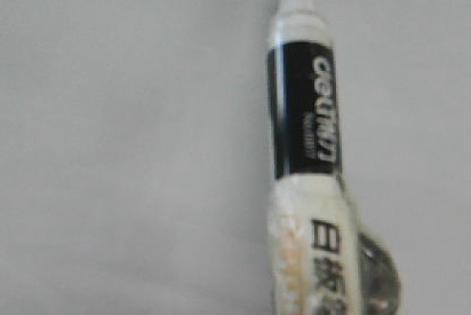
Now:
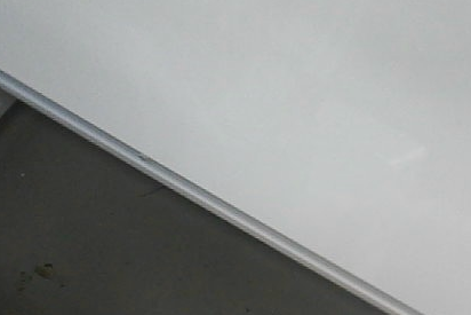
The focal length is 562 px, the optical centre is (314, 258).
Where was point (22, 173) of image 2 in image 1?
out of view
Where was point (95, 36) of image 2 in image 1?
out of view
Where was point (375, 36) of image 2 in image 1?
[127, 216]
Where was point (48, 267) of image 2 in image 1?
out of view
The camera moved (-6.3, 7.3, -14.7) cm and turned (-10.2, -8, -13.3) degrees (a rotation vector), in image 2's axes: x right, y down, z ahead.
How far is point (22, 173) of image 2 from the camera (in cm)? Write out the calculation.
Match in image 1: out of view, so can't triangulate
Depth ≈ 117.2 cm
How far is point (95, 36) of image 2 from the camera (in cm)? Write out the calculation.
Match in image 1: out of view, so can't triangulate
Depth ≈ 42.1 cm
